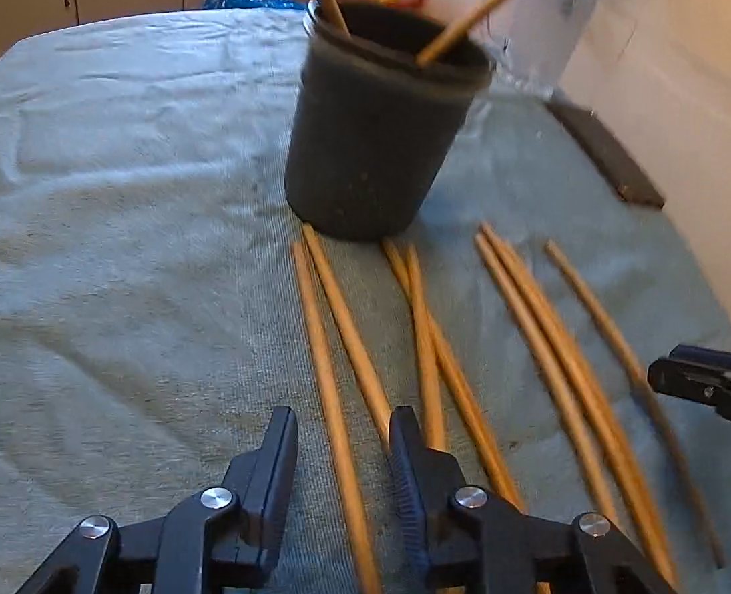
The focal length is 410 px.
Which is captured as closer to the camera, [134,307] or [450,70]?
[450,70]

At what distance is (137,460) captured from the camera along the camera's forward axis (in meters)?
0.121

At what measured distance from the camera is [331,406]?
0.150 metres

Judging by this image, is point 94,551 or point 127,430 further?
point 127,430

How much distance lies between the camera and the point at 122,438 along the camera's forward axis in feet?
0.406

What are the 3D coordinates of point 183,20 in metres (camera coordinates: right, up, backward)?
(-0.196, 0.312, -0.349)

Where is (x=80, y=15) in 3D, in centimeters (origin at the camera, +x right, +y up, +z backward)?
(-89.8, 93.1, -84.7)

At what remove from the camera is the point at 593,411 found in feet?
0.572

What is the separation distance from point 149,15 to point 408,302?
0.460m

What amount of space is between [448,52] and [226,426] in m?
0.190

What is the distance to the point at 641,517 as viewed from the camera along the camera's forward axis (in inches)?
5.68

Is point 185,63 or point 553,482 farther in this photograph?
point 185,63

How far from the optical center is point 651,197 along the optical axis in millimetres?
336

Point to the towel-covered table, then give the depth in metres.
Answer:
(81, 269), 0.157 metres

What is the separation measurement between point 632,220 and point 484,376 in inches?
9.85

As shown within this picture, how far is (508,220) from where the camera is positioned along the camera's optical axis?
0.819 ft

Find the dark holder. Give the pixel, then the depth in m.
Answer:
(375, 136), 0.155 m

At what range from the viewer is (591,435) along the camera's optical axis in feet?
0.565

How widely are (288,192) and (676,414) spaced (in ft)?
0.872
